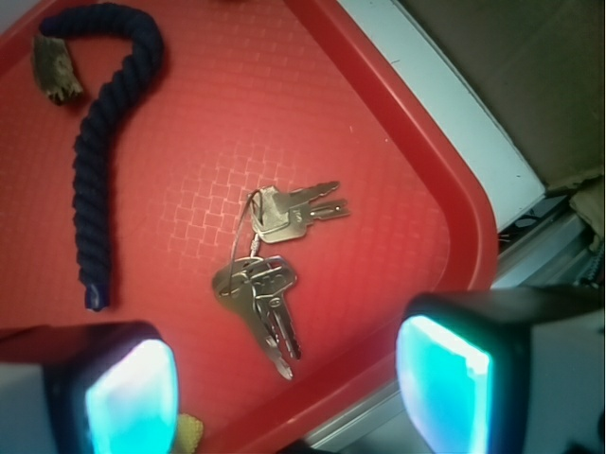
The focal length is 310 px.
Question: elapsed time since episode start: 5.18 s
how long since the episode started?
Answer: It's been 5.18 s since the episode started.

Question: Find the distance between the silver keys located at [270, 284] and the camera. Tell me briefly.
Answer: I'd estimate 16.0cm.

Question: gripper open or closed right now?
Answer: It's open, with a wide gap between the two fingers.

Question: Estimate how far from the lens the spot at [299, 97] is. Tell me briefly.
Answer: Its depth is about 17.2cm.

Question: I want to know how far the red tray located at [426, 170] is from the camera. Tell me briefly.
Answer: Estimated at 16.2cm.

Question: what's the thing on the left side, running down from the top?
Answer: It's a dark blue twisted rope.

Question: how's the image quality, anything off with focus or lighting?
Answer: The middle of the scene is fairly clear, but the gripper fingers are blurry with bright cyan glare and the corners are dim.

